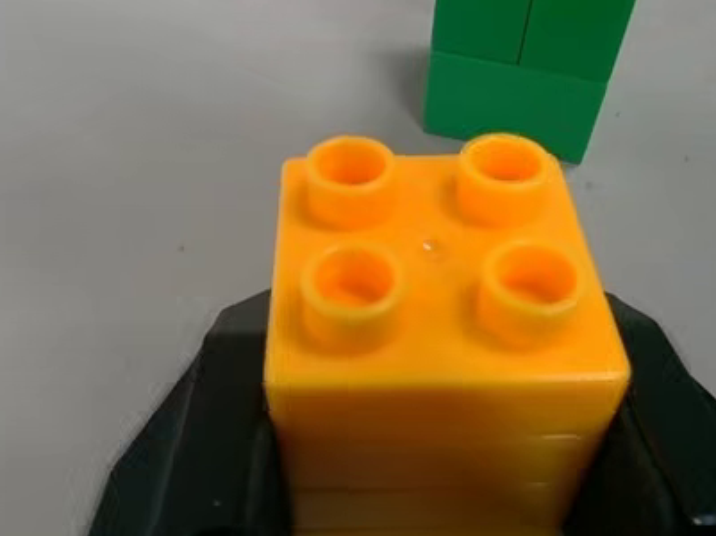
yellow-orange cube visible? Yes.
